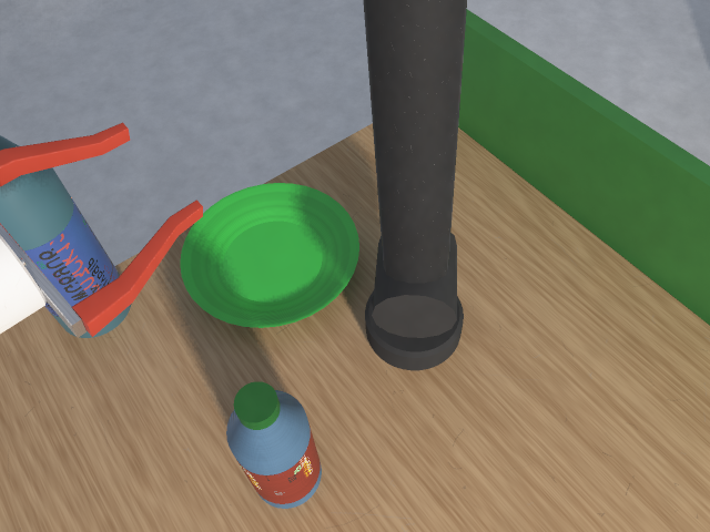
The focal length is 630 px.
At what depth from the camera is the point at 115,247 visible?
1727mm

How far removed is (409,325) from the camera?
0.551 meters

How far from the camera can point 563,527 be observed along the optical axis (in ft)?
1.711

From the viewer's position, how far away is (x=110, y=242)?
1.740 metres

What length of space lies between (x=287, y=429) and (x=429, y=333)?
169 millimetres

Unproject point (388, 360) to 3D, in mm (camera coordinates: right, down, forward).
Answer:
(32, 91, 604)

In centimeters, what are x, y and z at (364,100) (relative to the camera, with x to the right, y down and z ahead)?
(3.0, -53.4, 202.7)

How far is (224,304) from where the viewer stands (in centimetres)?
64.7

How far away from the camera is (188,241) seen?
0.686 metres

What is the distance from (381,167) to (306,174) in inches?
13.77

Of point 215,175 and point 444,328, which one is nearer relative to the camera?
point 444,328

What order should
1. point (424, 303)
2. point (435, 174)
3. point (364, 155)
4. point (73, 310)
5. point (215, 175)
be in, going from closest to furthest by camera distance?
point (73, 310)
point (435, 174)
point (424, 303)
point (364, 155)
point (215, 175)

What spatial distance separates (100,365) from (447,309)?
354 mm

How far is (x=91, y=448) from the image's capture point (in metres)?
0.580

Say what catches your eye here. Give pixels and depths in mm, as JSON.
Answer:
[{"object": "plate", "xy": [270, 255], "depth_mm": 692}, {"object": "bottle", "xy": [274, 444], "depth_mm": 443}]

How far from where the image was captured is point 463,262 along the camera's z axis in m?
0.680

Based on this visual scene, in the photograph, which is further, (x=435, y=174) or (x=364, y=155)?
(x=364, y=155)

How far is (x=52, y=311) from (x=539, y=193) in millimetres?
538
